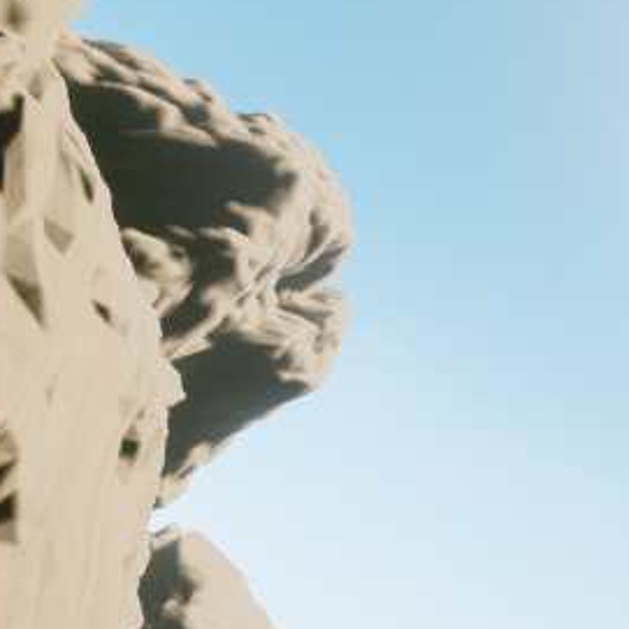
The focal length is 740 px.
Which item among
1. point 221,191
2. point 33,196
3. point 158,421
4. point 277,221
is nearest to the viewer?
point 33,196

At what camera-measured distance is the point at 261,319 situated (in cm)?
4607

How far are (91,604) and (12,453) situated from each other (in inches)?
215

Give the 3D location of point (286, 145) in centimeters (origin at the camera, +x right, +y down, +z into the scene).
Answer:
(-153, -975, 4054)

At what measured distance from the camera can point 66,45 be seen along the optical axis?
112 ft

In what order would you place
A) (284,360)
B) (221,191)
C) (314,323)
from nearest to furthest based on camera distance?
(221,191) < (284,360) < (314,323)

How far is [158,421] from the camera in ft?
67.7

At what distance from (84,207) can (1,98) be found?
307 centimetres

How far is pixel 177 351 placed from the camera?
3871cm

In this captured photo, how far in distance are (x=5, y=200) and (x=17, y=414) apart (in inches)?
174

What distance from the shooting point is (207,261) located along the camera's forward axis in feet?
117

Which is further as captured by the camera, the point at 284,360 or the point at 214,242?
the point at 284,360

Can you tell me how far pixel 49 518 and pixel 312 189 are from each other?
1236 inches

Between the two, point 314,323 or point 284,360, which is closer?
point 284,360

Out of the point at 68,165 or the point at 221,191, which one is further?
the point at 221,191

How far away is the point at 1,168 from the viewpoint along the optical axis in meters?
15.6

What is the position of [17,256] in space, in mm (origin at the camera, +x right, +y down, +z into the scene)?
(-5713, -1259, 14526)

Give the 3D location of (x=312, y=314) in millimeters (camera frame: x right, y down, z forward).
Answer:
(-94, -477, 50750)

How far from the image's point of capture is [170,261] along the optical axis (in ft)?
109

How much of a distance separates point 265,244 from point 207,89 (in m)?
10.8

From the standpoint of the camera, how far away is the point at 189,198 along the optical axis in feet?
117

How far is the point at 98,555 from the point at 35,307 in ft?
21.1

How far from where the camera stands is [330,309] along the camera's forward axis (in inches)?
2034
